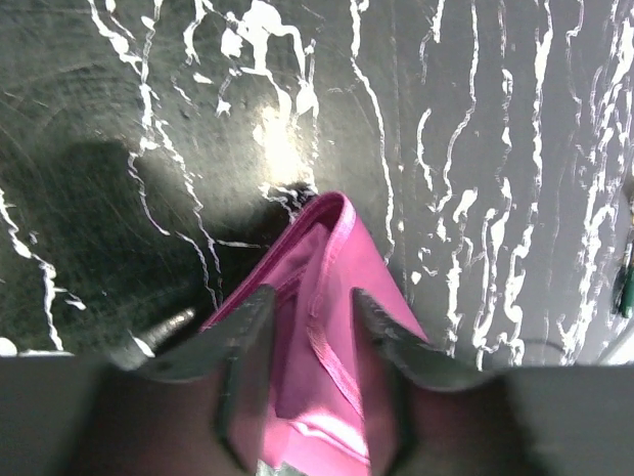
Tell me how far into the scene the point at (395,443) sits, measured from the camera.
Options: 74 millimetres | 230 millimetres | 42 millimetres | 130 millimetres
74 millimetres
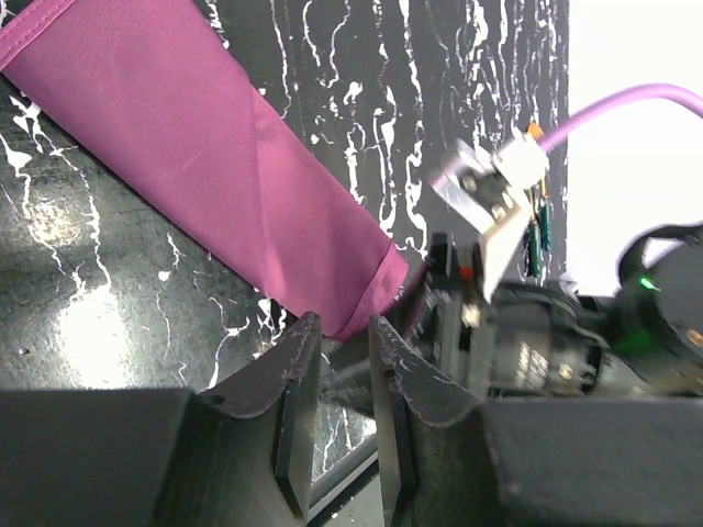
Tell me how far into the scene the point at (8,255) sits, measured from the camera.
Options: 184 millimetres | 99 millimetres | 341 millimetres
184 millimetres
